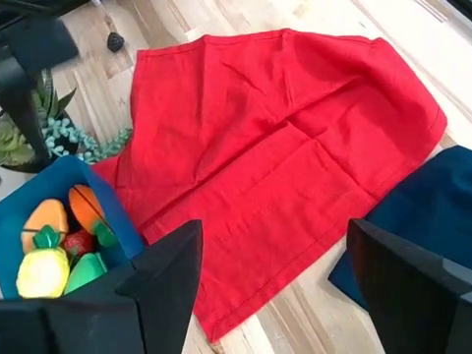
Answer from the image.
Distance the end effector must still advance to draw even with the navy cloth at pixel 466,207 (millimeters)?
178
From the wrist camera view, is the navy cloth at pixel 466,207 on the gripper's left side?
No.
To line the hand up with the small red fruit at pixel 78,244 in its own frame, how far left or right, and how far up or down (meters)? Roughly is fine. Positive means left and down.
(0.20, 0.14)
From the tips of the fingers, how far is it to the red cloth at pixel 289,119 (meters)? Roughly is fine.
0.29
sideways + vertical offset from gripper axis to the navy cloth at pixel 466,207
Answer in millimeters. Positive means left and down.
(-197, 78)
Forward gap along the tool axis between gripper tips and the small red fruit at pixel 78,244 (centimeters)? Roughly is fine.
20
